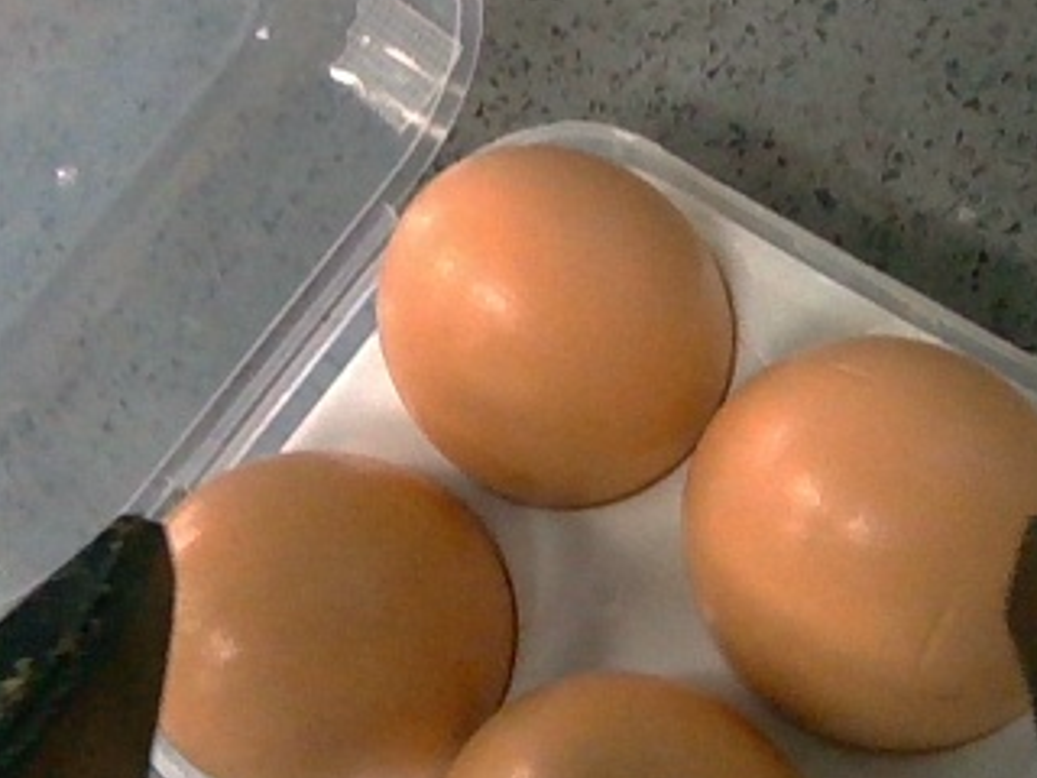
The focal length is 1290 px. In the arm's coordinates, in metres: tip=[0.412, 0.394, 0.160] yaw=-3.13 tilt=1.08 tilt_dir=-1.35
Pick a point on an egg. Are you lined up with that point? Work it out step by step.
Egg: pixel (341, 611)
Where the gripper would land if it went straight down: (680, 663)
Error right in the image ≈ -0.034 m
Error up in the image ≈ 0.005 m
Image right, in the arm's axes = (cos(yaw), sin(yaw)) = (cos(-3.13), sin(-3.13)) = (-1.000, -0.012)
Image up, in the arm's axes = (-sin(yaw), cos(yaw)) = (0.012, -1.000)
Move = error right × image right + error up × image up = -0.034 × (-1.000, -0.012) + 0.005 × (0.012, -1.000) = (0.034, -0.005) m
New position = tip + move = (0.412, 0.394) + (0.034, -0.005) = (0.446, 0.389) m
Distance to move = √(0.034² + (-0.005)²) = 0.034 m
Lined up (within 0.02 m)? 0.034 ≥ 0.02, so no
